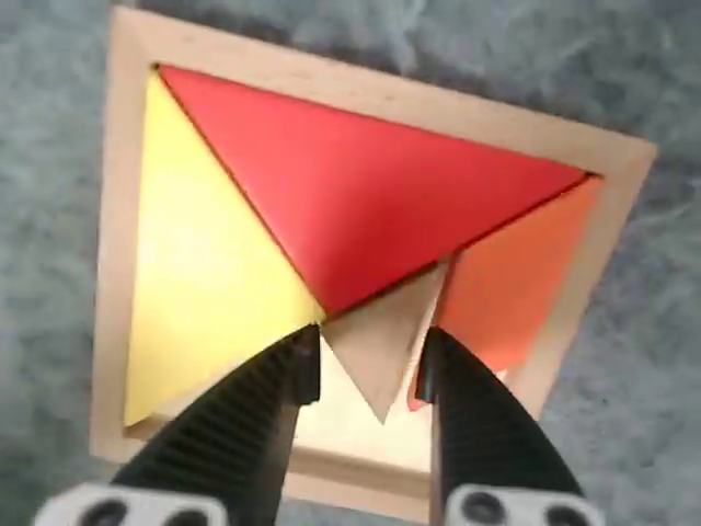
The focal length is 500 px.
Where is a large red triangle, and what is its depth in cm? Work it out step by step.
Location: (362, 209)
Edges: (327, 312), (375, 118)
Size in the image = sqrt((375 - 327)^2 + (312 - 118)^2) = 200 px
True size ≈ 4.8 cm
Distance from the camera = focal length * true size / size in the image = 500 * 4.8 / 200 = 12.0 cm
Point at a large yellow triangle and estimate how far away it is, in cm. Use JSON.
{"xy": [198, 285], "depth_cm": 12.6}
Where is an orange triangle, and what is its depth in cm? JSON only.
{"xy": [515, 285], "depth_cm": 12.2}
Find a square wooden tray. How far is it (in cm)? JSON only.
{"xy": [362, 90], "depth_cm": 10.8}
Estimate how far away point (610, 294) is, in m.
0.132
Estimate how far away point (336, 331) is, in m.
0.126
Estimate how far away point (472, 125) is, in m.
0.110
